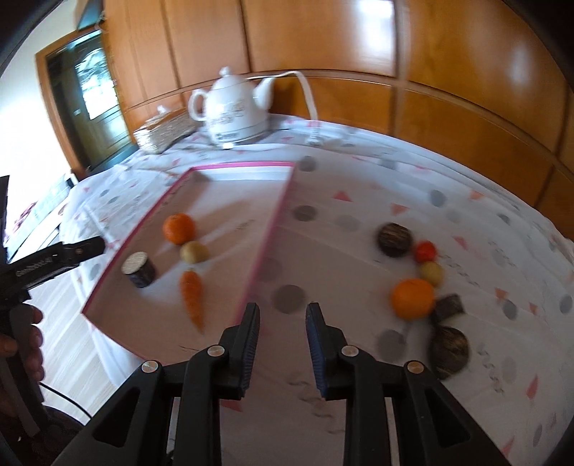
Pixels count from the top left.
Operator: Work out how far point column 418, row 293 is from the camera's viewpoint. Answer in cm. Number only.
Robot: 16.0
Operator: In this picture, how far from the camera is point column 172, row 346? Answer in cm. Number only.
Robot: 17.2
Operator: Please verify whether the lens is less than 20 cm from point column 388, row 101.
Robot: no
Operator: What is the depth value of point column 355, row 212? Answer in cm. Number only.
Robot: 27.5
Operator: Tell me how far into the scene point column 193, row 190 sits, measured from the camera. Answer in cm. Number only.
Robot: 34.3
